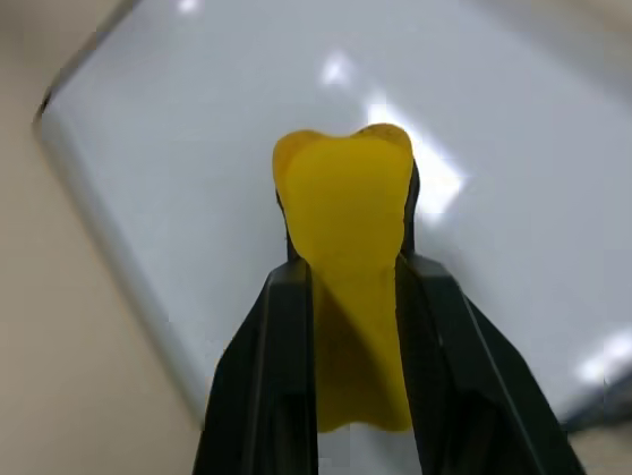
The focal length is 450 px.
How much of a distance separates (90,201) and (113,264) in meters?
0.036

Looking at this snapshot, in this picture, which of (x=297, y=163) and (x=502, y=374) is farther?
(x=297, y=163)

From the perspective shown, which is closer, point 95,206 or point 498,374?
point 498,374

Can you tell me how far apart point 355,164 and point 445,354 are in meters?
0.048

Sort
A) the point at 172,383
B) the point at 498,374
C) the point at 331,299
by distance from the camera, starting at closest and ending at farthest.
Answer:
the point at 498,374 → the point at 331,299 → the point at 172,383

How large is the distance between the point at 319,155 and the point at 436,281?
1.54 inches

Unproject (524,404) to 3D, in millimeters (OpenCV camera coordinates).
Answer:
(29, 23, 63)

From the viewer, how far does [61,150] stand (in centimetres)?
22.4

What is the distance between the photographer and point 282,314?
2.87 inches

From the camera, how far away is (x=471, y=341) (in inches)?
2.70

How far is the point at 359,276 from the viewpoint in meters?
0.096

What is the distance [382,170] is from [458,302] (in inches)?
1.45

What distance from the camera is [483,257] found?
0.494 feet

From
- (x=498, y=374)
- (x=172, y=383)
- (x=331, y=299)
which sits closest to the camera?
(x=498, y=374)

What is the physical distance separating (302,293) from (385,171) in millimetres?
37

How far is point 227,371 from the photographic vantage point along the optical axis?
6.7 cm

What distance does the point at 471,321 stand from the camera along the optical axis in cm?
7.2

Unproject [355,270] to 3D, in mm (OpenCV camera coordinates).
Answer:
(8, 7, 96)

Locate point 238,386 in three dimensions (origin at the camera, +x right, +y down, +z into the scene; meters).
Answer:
(-0.011, 0.022, 0.065)

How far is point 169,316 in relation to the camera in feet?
0.615

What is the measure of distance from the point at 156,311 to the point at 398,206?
0.430ft

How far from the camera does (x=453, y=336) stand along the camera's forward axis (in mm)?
69
